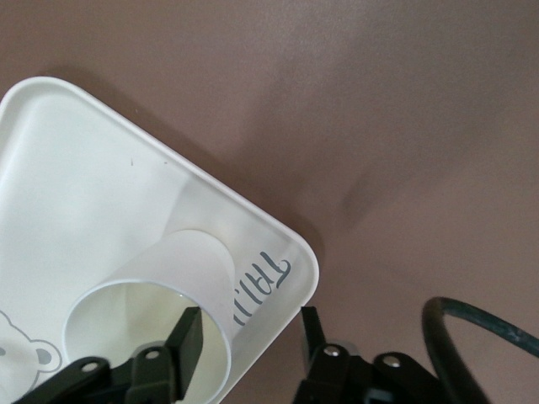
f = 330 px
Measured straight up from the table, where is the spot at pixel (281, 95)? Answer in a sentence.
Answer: It's 0.000 m up.
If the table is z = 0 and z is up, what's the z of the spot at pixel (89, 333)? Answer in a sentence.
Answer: Its height is 0.075 m.
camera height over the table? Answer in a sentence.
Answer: It's 0.203 m up.
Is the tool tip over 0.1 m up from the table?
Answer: no
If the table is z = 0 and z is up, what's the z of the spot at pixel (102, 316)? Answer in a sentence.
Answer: It's 0.066 m up.
